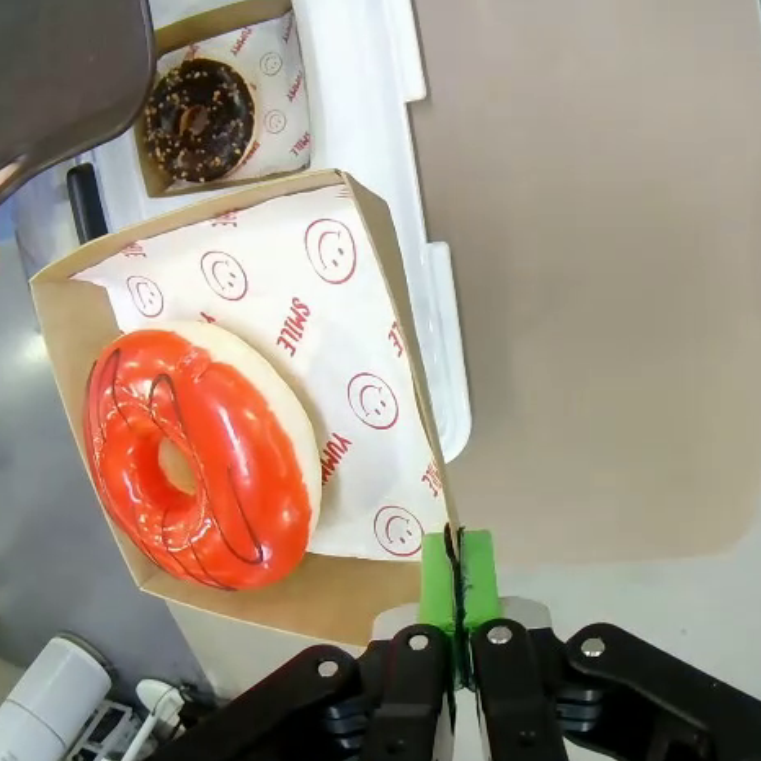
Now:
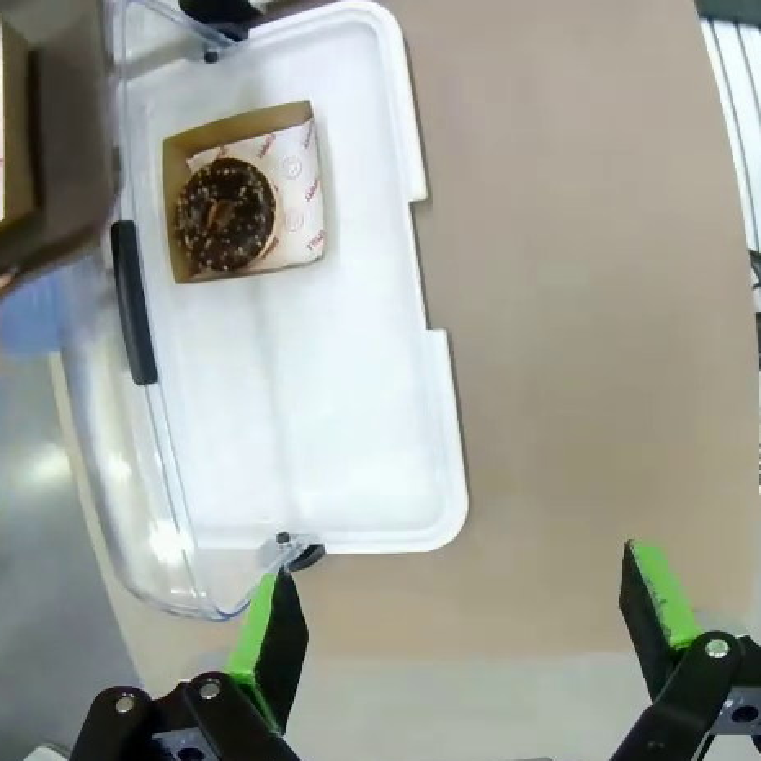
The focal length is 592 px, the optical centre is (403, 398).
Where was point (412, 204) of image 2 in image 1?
[409, 105]
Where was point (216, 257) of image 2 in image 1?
[191, 168]
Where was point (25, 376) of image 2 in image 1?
[8, 271]
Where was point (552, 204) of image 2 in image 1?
[566, 107]
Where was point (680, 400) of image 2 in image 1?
[694, 322]
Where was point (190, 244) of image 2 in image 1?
[161, 156]
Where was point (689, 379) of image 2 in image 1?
[706, 300]
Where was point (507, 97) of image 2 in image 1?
out of view
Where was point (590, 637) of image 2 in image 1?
[591, 549]
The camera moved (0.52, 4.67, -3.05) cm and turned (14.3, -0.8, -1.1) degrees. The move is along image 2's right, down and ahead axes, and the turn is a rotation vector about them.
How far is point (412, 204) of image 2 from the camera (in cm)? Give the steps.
Same point in image 1: (409, 105)
Lens distortion: too large to triangulate
Depth: about 44.6 cm
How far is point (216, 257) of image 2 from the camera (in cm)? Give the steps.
Same point in image 1: (191, 168)
Lens distortion: too large to triangulate
Depth: about 45.9 cm
